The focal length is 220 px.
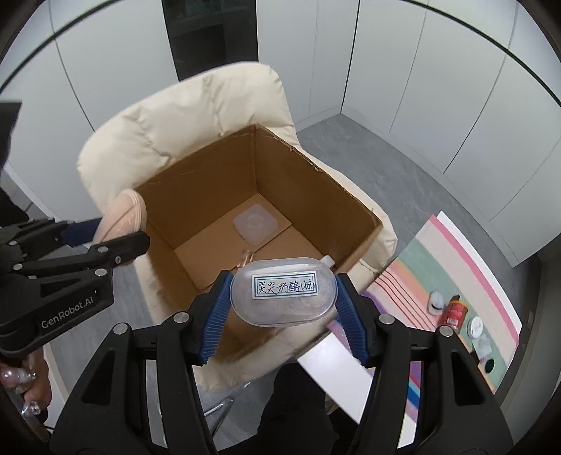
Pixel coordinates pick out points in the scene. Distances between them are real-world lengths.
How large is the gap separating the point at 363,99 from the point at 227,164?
1263mm

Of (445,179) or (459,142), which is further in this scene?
(445,179)

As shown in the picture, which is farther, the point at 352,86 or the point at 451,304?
the point at 352,86

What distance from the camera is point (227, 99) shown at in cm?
44.7

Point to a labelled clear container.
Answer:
(284, 294)

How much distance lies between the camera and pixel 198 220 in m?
0.489

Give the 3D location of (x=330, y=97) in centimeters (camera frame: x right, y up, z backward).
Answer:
(37.2, 94.2, -140.5)

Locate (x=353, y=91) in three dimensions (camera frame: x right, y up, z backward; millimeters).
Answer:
(499, 898, -1235)

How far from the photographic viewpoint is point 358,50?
0.957 metres

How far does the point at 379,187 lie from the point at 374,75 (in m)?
0.723

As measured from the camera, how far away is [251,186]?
54.0cm

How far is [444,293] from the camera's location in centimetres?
40.2

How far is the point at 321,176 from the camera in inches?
13.70

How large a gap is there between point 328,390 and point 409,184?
129.0 centimetres

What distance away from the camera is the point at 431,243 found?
473 millimetres

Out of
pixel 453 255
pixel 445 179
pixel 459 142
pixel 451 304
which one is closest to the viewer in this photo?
pixel 451 304

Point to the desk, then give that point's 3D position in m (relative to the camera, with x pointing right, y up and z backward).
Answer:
(351, 371), at (0.138, -0.297, -0.338)

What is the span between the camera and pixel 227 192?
19.51 inches

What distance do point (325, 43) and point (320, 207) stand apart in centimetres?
132.0
